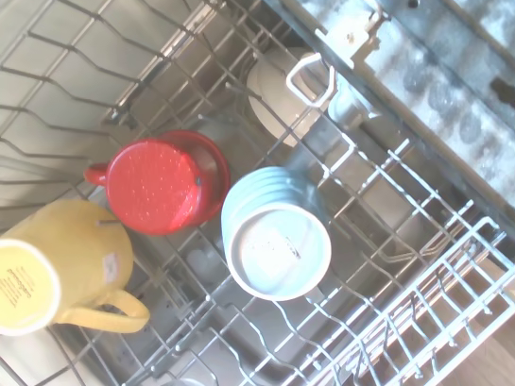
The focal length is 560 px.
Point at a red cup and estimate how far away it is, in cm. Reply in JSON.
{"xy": [161, 181], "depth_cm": 45.1}
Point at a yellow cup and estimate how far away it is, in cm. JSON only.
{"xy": [57, 266], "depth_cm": 44.3}
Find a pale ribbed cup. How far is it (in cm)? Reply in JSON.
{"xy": [277, 235], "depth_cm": 40.2}
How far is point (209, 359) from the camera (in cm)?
54.5
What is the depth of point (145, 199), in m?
0.453
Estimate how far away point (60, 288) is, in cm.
44.1
